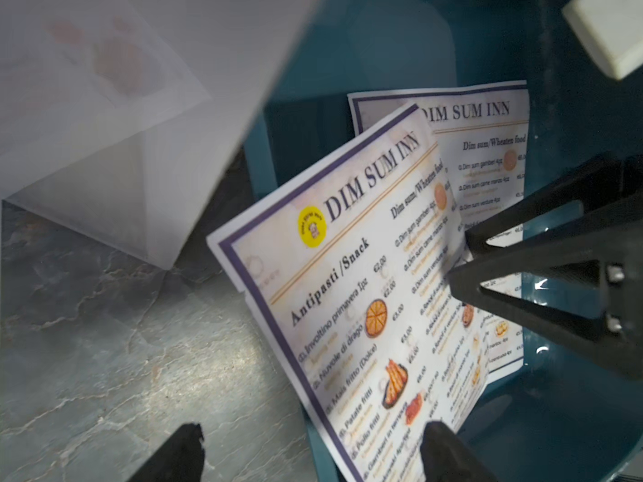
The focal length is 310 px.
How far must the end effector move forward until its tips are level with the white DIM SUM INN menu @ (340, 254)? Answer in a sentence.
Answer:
The along-axis distance from the fingertips to the white DIM SUM INN menu @ (340, 254) works out to 0.048 metres.
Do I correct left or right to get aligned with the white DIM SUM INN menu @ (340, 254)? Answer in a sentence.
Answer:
Relative to my fingers, the white DIM SUM INN menu @ (340, 254) is on my right.
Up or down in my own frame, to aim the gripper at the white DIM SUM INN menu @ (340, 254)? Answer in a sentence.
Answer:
In the gripper's own frame, the vertical direction toward the white DIM SUM INN menu @ (340, 254) is up.
